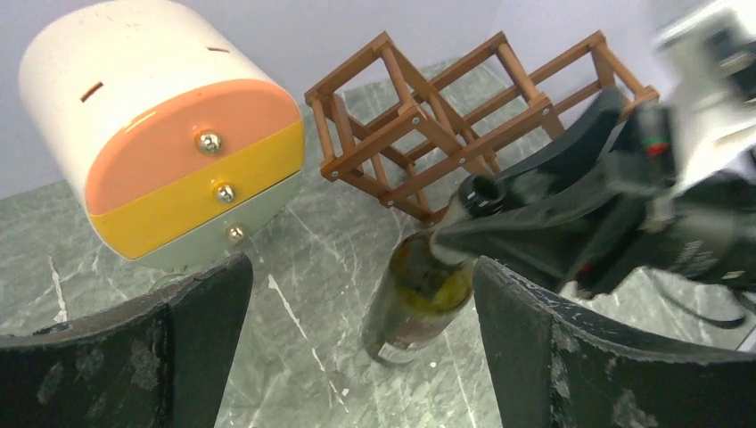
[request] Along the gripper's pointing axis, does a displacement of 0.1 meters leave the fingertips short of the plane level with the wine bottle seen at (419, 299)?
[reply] No
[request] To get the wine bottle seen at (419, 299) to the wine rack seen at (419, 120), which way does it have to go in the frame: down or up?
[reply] Up
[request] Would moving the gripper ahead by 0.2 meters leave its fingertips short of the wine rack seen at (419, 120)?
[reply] Yes
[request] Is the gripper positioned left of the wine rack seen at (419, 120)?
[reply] Yes
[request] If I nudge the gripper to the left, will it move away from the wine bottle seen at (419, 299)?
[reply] Yes
